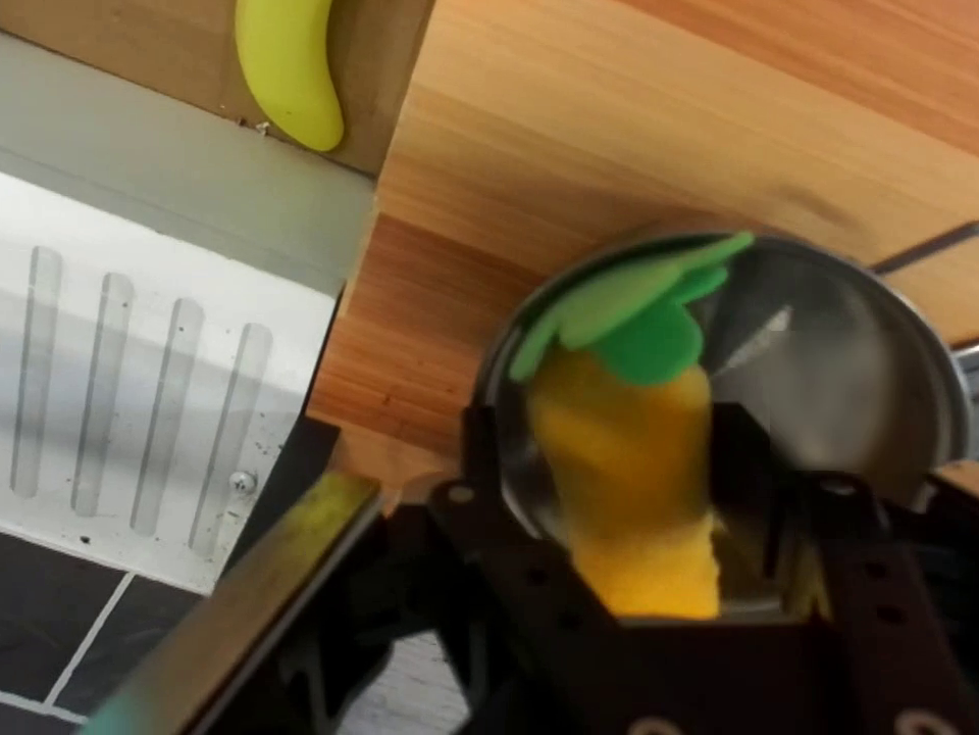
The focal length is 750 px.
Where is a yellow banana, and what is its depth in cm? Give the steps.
Location: (284, 98)
Edge pixels: (245, 79), (329, 70)
Apparent size = √((329 - 245)² + (79 - 70)²) = 84 px
Physical size ≈ 2.8 cm
Distance = focal length · physical size / apparent size = 750 · 2.8 / 84 = 25.0 cm
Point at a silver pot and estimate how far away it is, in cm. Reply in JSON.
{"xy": [827, 353], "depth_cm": 17.7}
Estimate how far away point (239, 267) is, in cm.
19.2
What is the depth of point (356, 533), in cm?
10.9
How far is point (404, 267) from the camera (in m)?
0.19
